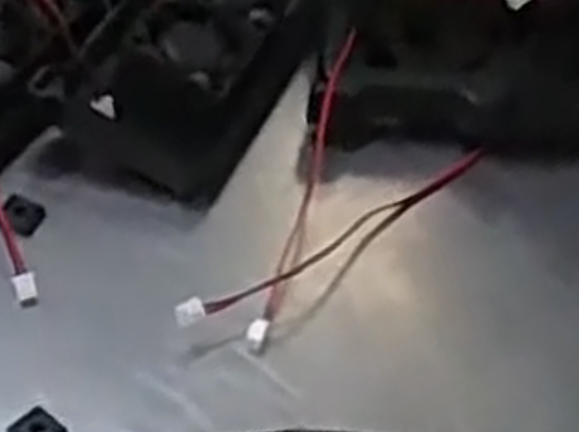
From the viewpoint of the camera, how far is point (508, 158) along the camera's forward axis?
1.688 feet

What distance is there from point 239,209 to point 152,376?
0.088m

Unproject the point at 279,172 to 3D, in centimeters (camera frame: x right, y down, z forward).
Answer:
(-0.4, -1.6, 50.1)

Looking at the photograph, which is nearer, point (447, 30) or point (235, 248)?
point (235, 248)

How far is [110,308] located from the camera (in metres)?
0.436

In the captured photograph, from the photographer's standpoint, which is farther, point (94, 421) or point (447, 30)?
point (447, 30)

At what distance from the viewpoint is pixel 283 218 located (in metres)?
0.479

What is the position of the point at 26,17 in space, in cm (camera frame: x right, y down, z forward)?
(-9.3, -7.1, 48.2)

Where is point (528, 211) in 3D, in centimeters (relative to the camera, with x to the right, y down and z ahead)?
(8.9, -0.2, 51.5)

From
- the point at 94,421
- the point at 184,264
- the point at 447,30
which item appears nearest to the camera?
the point at 94,421

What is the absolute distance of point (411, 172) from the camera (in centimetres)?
51.0

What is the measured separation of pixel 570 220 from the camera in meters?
0.519

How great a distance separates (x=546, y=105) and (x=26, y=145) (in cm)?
19.3

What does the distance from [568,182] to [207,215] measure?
0.139 m

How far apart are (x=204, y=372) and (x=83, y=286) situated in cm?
5.1

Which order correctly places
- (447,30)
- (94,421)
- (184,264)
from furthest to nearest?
1. (447,30)
2. (184,264)
3. (94,421)

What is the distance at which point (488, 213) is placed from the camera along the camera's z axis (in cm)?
51.0

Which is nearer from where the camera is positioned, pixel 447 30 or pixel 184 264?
pixel 184 264

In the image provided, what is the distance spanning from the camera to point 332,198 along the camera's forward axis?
1.614 ft

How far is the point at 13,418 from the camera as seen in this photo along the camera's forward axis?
396 mm

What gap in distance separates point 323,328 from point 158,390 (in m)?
0.060

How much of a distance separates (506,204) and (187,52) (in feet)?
0.431

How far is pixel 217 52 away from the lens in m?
0.494
